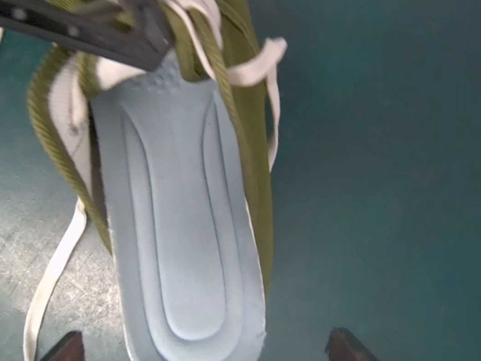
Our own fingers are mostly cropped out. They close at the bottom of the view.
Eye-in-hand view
fingertips to the half-inserted insole @ x=181, y=215, forward component along the gripper's axis only? Report lengths in cm.

Something like 5.9 cm.

What's the sideways correction so the jaws line up with the half-inserted insole @ x=181, y=215? Report lengths in cm.

Close to 0.9 cm left.

